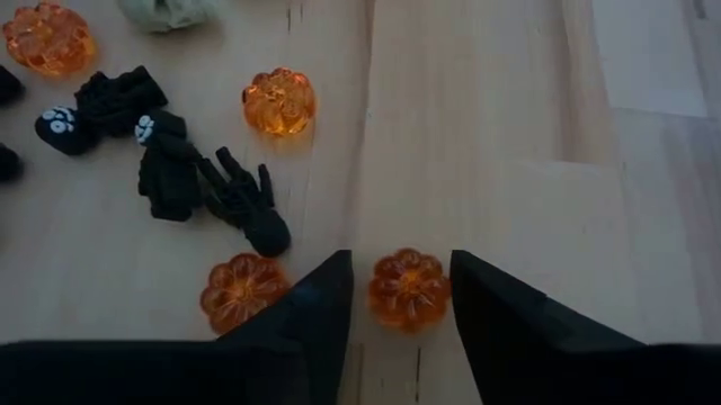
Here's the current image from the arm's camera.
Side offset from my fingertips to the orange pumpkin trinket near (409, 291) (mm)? 3 to the right
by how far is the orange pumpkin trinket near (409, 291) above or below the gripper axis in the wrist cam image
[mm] 4 down
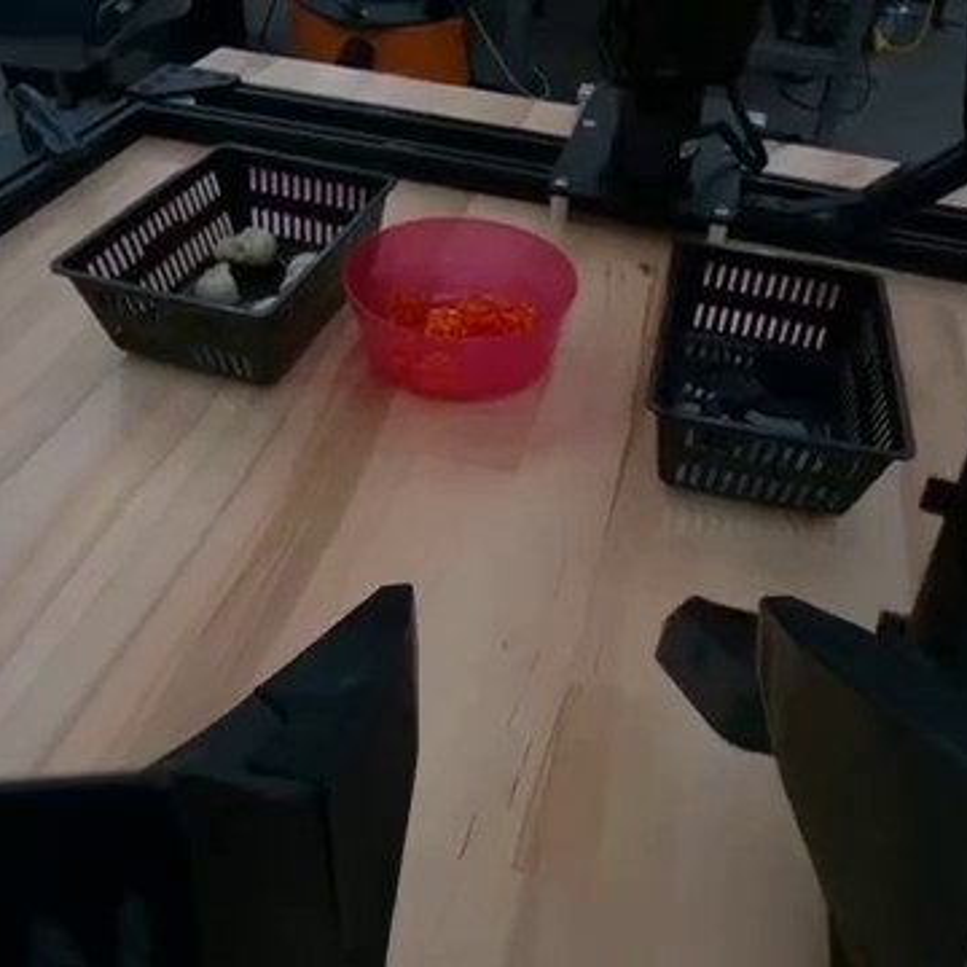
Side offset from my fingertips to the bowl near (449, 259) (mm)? 75 to the left
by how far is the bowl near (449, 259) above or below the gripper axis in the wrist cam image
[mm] 10 up
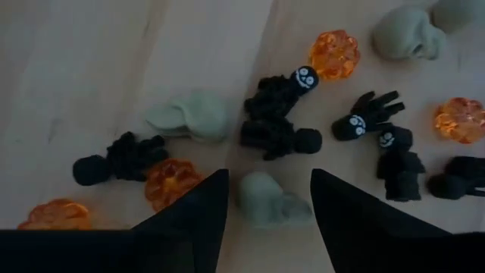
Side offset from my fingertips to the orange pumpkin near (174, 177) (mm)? 38 to the left
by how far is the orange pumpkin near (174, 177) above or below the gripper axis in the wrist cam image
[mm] 6 up
